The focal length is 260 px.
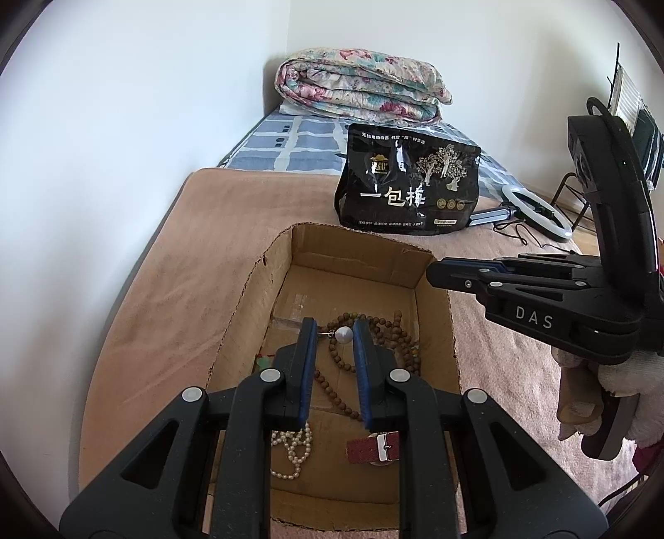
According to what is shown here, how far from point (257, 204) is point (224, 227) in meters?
0.074

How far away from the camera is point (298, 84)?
81.6 centimetres

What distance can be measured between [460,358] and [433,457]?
0.239 metres

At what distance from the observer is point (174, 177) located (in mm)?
371

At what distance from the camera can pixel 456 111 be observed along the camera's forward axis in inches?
51.12

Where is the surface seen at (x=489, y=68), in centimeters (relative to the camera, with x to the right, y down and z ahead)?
(99.5, -123.3, 104.3)

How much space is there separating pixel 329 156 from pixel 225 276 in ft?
1.452

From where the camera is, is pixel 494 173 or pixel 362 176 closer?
pixel 362 176

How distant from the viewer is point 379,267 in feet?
0.957

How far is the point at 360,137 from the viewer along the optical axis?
31.3 cm

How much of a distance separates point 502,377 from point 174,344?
0.355 meters

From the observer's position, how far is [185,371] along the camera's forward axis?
7.68 inches

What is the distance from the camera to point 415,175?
35.4cm

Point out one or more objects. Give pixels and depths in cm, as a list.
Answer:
- hooked earring (343, 333): 12.2 cm

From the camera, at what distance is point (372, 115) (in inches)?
37.15

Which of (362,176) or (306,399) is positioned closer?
(306,399)

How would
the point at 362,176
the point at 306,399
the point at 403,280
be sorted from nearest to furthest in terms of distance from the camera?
the point at 306,399 → the point at 403,280 → the point at 362,176

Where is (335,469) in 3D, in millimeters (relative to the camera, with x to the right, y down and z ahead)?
(2, 165, 153)
